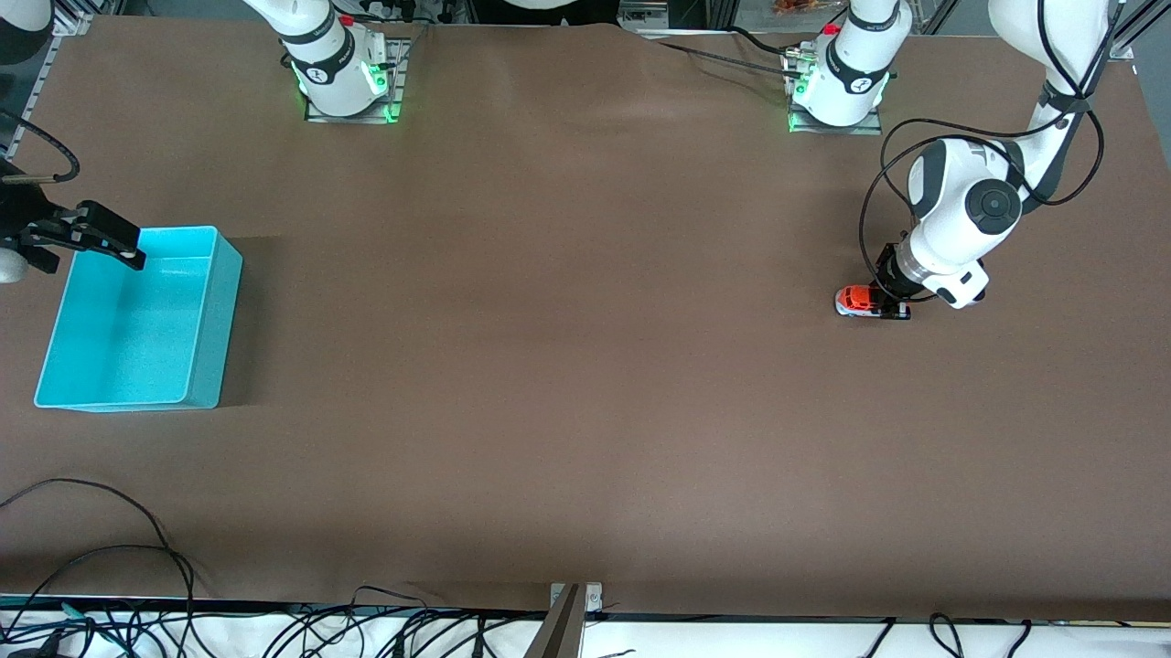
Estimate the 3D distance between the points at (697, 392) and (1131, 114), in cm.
114.4
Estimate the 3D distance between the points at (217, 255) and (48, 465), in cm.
45.7
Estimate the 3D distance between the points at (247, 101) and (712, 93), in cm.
98.7
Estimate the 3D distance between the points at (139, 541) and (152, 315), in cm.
40.4
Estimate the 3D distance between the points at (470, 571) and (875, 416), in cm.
74.5
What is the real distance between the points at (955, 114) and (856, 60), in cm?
32.2
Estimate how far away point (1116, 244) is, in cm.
116.7
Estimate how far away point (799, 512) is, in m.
1.001
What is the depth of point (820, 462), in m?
1.025
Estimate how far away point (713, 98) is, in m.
1.248
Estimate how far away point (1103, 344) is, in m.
1.099
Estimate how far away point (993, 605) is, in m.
0.959
